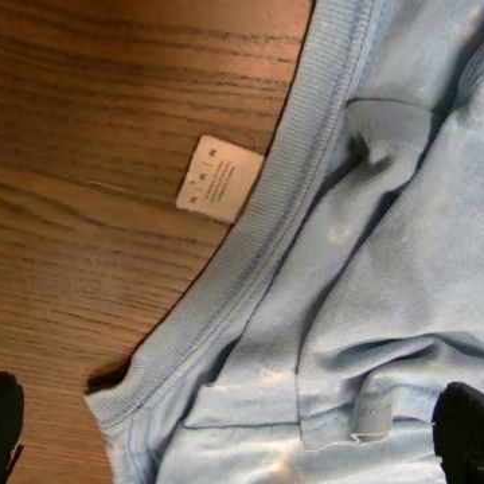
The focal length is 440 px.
From which side should air be blown at the cloth near [437, 260] to move it away from the photo's middle, left or right? -> Left.
After a quarter turn to the left, which edge would the cloth near [437, 260] be closer to, the top or bottom? -> Top.
